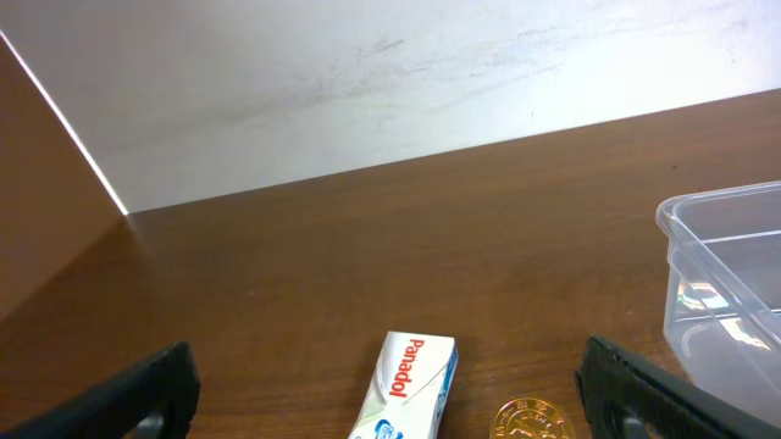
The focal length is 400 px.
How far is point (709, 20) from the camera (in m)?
0.510
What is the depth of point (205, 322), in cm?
39.2
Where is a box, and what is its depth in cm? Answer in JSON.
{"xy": [403, 409], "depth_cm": 23.2}
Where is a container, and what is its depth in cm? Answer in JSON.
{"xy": [720, 224], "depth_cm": 22.9}
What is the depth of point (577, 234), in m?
0.380
